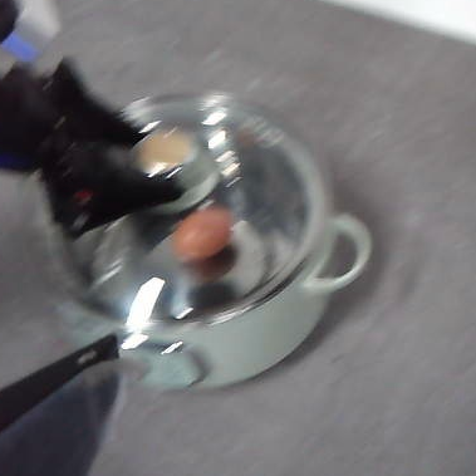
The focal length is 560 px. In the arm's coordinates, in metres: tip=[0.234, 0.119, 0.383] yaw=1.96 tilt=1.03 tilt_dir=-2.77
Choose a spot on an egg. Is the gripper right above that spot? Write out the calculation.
Egg: pixel (201, 235)
Where the gripper would land: below the picture
Offset right in the picture ≈ -0.081 m
Offset up in the picture ≈ 0.226 m
Picture right, in the arm's axes = (cos(yaw), sin(yaw)) = (cos(1.96), sin(1.96)) = (-0.379, 0.925)
Picture up, in the arm's axes = (-sin(yaw), cos(yaw)) = (-0.925, -0.379)
Move = offset right * picture right + offset up * picture up = -0.081 * (-0.379, 0.925) + 0.226 * (-0.925, -0.379) = (-0.178, -0.161) m
New position = tip + move = (0.234, 0.119) + (-0.178, -0.161) = (0.056, -0.042) m
Distance to move = sqrt((-0.178)^2 + (-0.161)^2) = 0.240 m
Lined up (within 0.02 m)? 0.240 >= 0.02, so no
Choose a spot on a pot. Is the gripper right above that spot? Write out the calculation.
Pot: pixel (210, 323)
Where the gripper would land: below the picture
Offset right in the picture ≈ -0.062 m
Offset up in the picture ≈ 0.136 m
Picture right, in the arm's axes = (cos(yaw), sin(yaw)) = (cos(1.96), sin(1.96)) = (-0.379, 0.925)
Picture up, in the arm's axes = (-sin(yaw), cos(yaw)) = (-0.925, -0.379)
Move = offset right * picture right + offset up * picture up = -0.062 * (-0.379, 0.925) + 0.136 * (-0.925, -0.379) = (-0.102, -0.109) m
New position = tip + move = (0.234, 0.119) + (-0.102, -0.109) = (0.132, 0.010) m
Distance to move = sqrt((-0.102)^2 + (-0.109)^2) = 0.149 m
Lined up (within 0.02 m)? 0.149 >= 0.02, so no
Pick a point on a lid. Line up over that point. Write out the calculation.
Lid: pixel (251, 170)
Where the gripper would land: below the picture
Offset right in the picture ≈ -0.049 m
Offset up in the picture ≈ 0.324 m
Picture right, in the arm's axes = (cos(yaw), sin(yaw)) = (cos(1.96), sin(1.96)) = (-0.379, 0.925)
Picture up, in the arm's axes = (-sin(yaw), cos(yaw)) = (-0.925, -0.379)
Move = offset right * picture right + offset up * picture up = -0.049 * (-0.379, 0.925) + 0.324 * (-0.925, -0.379) = (-0.281, -0.168) m
New position = tip + move = (0.234, 0.119) + (-0.281, -0.168) = (-0.047, -0.049) m
Distance to move = sqrt((-0.281)^2 + (-0.168)^2) = 0.327 m
Lined up before moving (within 0.02 m)? 0.327 >= 0.02, so no
